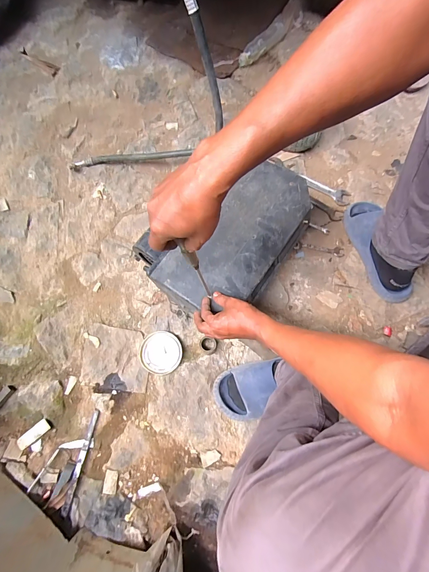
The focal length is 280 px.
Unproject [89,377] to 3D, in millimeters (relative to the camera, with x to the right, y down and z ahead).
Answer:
(-316, 232, 703)

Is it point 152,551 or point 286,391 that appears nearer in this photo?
point 286,391

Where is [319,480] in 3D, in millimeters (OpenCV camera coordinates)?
(91, 169, 241)

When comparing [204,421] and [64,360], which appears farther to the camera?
[64,360]

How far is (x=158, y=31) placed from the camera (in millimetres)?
1017

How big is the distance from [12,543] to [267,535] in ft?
1.973

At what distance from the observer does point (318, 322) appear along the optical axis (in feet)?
2.360

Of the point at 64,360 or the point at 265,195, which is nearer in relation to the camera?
the point at 265,195

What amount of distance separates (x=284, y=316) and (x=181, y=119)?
0.730m

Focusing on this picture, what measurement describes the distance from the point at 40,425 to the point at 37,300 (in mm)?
324

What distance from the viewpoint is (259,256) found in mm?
592

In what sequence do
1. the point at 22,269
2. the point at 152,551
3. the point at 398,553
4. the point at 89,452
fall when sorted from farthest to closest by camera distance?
1. the point at 22,269
2. the point at 89,452
3. the point at 152,551
4. the point at 398,553

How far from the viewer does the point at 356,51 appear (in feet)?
0.713

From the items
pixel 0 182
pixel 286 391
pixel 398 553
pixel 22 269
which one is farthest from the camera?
pixel 0 182

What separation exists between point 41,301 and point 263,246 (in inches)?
24.63

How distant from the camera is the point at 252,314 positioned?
18.43 inches

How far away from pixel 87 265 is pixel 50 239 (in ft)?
0.483

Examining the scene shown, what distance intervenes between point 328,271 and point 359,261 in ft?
0.272

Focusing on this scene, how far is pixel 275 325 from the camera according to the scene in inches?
17.14

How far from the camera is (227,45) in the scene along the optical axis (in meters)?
1.013

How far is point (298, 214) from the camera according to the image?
62.0 cm

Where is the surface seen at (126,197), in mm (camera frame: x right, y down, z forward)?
(-267, -268, 844)

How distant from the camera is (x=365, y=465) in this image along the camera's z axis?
0.816 ft
